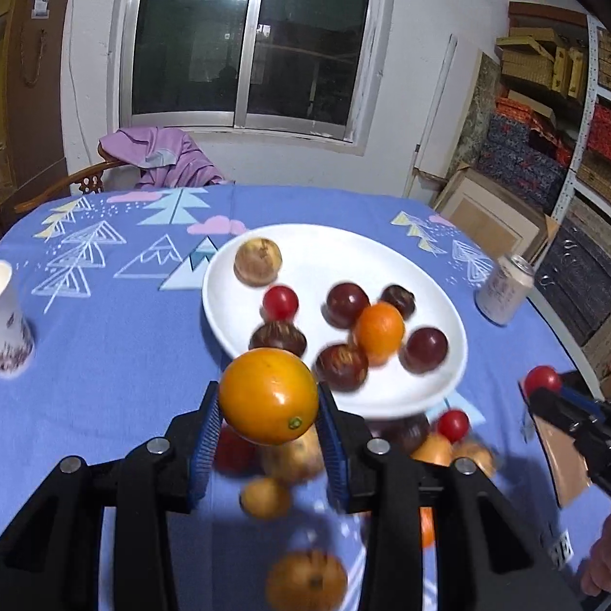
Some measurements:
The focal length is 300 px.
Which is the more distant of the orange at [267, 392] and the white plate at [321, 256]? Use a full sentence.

In this photo, of the orange at [267, 392] and the white plate at [321, 256], the more distant one is the white plate.

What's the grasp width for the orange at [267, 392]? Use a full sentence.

In reality, the orange at [267, 392] is 3.6 centimeters wide.

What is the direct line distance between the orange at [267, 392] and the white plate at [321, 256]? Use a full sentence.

As the crow flies, the orange at [267, 392] to the white plate at [321, 256] is 27.4 centimeters.

